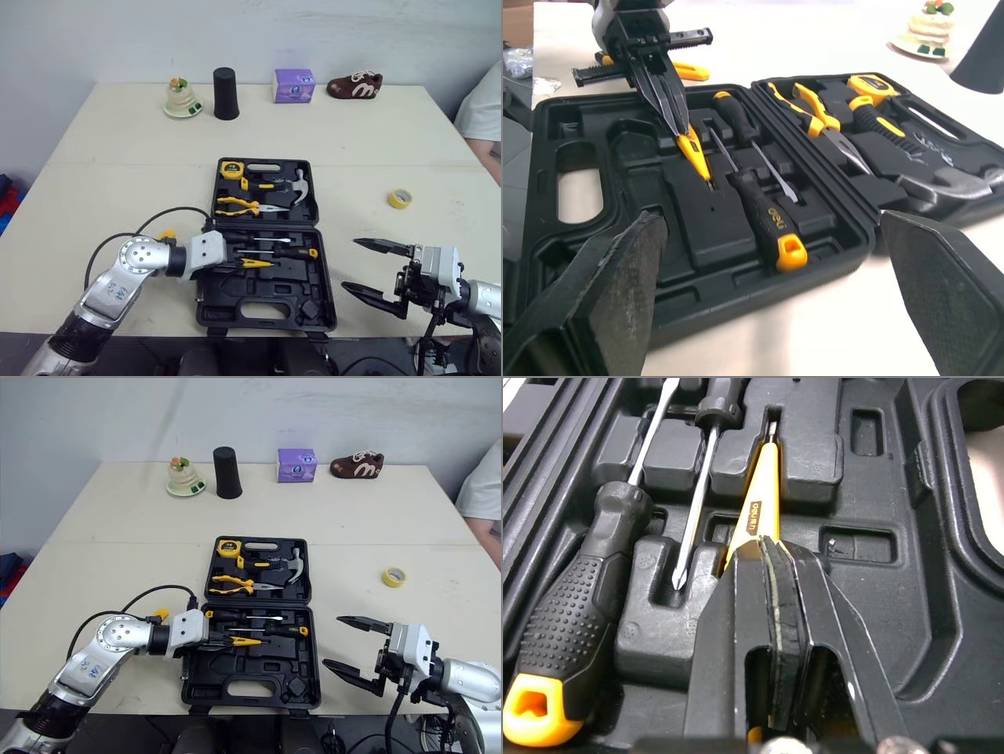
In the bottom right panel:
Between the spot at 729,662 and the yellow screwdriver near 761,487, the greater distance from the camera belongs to the yellow screwdriver near 761,487.
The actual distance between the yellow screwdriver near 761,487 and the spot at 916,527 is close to 5.8 cm.
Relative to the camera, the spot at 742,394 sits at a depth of 13.7 cm.
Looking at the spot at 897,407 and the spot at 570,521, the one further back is the spot at 897,407.
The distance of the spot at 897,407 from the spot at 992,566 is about 8.5 cm.
